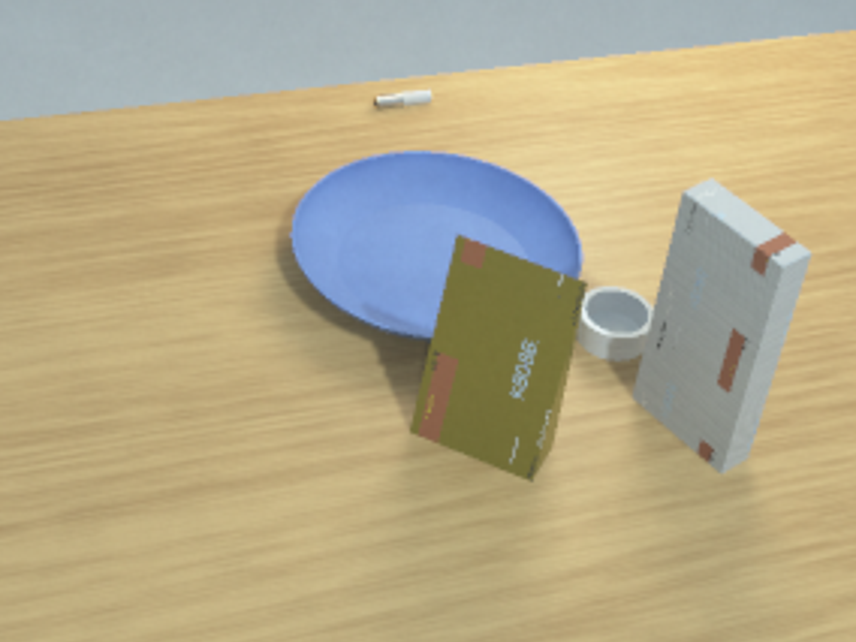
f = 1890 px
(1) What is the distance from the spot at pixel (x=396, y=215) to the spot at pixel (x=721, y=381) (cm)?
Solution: roughly 30 cm
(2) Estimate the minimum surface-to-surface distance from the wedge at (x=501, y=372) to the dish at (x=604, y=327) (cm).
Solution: roughly 9 cm
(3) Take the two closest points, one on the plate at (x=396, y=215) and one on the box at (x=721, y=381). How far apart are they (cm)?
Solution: roughly 7 cm
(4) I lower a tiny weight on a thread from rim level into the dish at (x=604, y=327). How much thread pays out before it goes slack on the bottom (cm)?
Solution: roughly 2 cm
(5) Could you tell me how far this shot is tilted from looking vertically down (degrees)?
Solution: roughly 48°
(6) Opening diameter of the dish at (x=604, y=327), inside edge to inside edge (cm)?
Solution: roughly 4 cm
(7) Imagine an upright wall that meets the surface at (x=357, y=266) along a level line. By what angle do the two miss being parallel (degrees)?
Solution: roughly 90°
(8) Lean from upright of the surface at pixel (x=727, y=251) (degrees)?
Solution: roughly 1°
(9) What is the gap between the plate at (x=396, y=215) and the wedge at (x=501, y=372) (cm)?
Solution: roughly 3 cm
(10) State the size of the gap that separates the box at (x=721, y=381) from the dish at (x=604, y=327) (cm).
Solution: roughly 3 cm
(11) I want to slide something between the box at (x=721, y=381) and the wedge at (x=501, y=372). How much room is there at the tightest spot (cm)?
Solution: roughly 7 cm
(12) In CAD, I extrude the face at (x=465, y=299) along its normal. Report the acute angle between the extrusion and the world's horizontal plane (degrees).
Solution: roughly 14°
